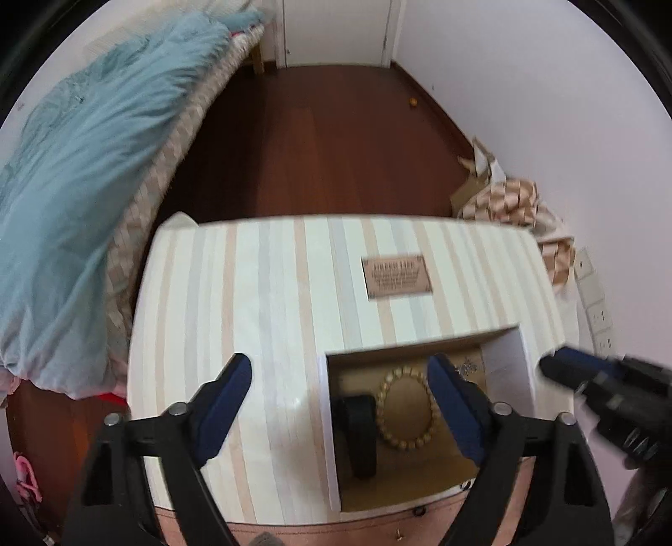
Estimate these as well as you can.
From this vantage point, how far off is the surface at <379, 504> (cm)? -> 13.0cm, roughly.
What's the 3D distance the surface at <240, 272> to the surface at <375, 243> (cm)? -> Just about 15.7cm.
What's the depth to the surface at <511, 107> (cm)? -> Close to 66.4cm.
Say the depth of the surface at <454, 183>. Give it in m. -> Somewhere near 0.995m.
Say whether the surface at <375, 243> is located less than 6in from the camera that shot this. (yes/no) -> no
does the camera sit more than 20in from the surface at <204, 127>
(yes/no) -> yes
